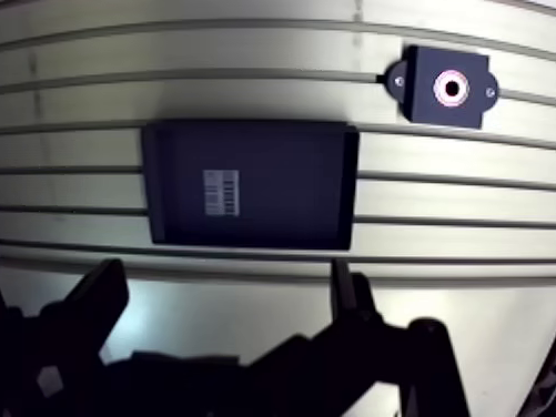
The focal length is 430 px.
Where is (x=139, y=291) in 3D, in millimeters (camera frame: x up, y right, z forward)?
(-99, -169, 490)

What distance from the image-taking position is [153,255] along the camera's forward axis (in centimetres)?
48.2

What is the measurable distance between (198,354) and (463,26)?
497mm

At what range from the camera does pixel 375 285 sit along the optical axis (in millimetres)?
478

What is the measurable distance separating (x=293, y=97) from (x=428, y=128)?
0.464ft

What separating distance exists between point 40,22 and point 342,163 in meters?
0.362

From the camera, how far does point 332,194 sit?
43.4cm

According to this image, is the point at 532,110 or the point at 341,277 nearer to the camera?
the point at 341,277

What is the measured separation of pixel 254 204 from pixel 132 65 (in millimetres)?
193

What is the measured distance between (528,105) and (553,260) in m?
0.213

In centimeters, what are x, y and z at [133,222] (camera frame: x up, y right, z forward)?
(-1.5, -16.4, 46.6)

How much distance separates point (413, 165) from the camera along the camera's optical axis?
0.425m

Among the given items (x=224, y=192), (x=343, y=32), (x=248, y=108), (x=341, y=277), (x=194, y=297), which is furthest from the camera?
(x=194, y=297)

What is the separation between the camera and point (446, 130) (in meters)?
0.411

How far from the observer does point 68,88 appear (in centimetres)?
40.6

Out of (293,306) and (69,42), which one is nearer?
(69,42)

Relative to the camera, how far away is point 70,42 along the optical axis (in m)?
0.386

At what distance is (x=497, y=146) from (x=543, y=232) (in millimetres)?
135

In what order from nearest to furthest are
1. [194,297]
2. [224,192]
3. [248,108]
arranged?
[248,108] < [224,192] < [194,297]

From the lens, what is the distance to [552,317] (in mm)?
482

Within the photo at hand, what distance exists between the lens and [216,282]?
18.91 inches

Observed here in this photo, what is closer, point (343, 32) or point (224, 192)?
point (343, 32)

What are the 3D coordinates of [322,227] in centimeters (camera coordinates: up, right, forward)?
(-2.1, 4.7, 45.0)
